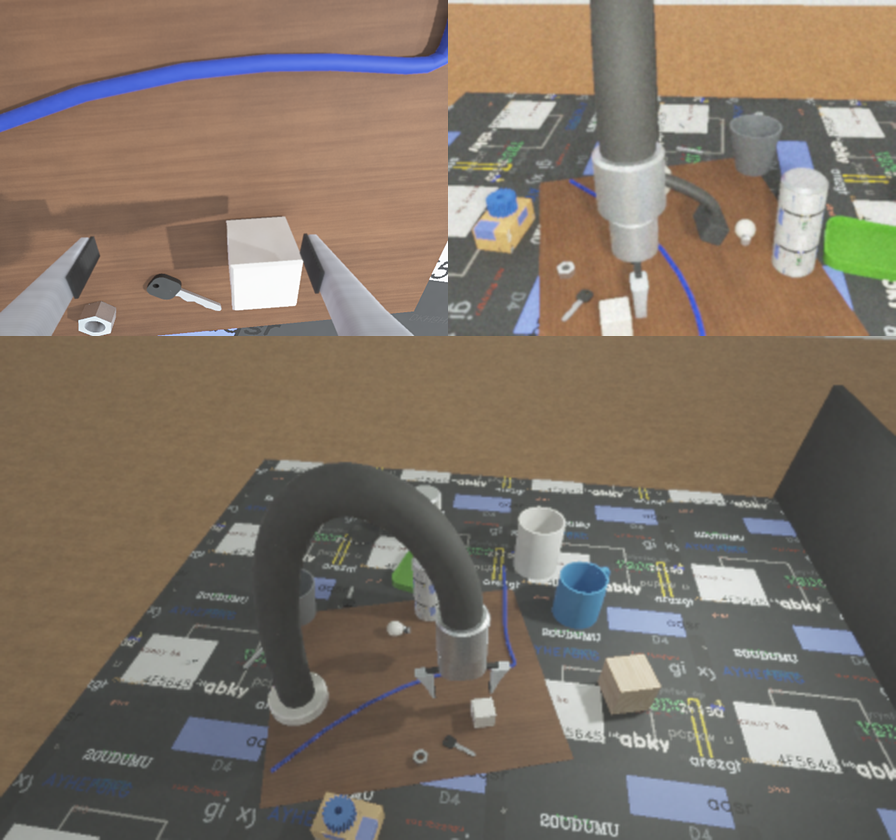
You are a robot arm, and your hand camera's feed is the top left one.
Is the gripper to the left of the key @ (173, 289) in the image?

nope

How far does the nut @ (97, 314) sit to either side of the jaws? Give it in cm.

left 6.7

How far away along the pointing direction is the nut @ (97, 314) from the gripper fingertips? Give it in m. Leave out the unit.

0.020

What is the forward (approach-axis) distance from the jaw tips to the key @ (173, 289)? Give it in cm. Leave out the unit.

2.7

